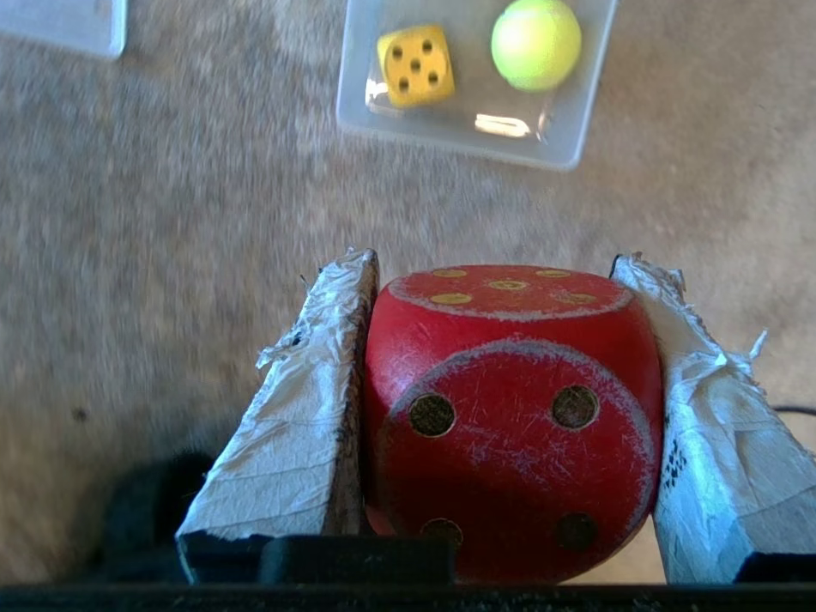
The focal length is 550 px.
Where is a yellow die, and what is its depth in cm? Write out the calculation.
Location: (414, 57)
Endpoints: (382, 75), (449, 58)
Size in pixels = sqrt((449 - 382)^2 + (75 - 58)^2) = 69 px
Real size ≈ 5.2 cm
Distance from the camera = focal length * real size / size in pixels = 550 * 5.2 / 69 = 41.4 cm
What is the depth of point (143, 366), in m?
0.56
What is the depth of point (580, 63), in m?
0.41
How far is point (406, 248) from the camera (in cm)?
51.8
